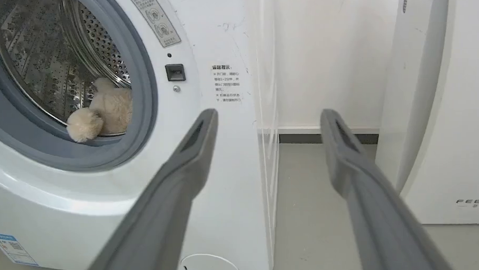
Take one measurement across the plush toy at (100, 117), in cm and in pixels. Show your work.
Physical size ≈ 13.7 cm
Endpoints: (83, 142), (122, 88)
Size in pixels = √((122 − 83)² + (142 − 88)²) = 67 px
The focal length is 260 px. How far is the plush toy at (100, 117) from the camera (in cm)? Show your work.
Distance = focal length × physical size ÷ size in pixels = 260 × 13.7 ÷ 67 = 53.2 cm
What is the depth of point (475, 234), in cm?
59.7
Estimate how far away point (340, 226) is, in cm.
64.8
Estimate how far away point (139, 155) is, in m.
0.395
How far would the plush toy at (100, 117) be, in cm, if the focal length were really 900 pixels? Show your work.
Distance = focal length × physical size ÷ size in pixels = 900 × 13.7 ÷ 67 = 184.0 cm
